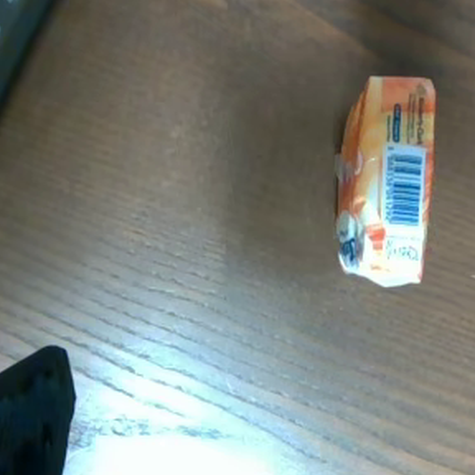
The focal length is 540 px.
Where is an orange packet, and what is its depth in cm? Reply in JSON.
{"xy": [385, 162], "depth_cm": 19.4}
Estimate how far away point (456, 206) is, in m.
0.249
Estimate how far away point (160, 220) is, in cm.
24.3
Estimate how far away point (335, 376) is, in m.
0.240
